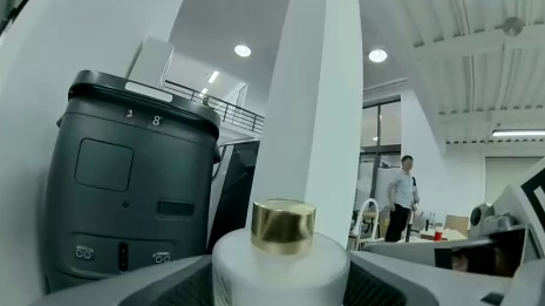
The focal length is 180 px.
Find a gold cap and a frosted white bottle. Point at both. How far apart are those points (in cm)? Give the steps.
Gold cap: at (284, 224), depth ≈ 6.8 cm
Frosted white bottle: at (280, 297), depth ≈ 5.7 cm
Gap in the image plane ≈ 2.5 cm
Depth gap = 6.8 − 5.7 = 1.1 cm
Distance = √(gap in the image plane² + depth gap²) = √(2.5² + 1.1²) = 2.7 cm
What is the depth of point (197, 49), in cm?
446.9
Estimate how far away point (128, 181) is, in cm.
39.6
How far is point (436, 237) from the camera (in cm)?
106.4
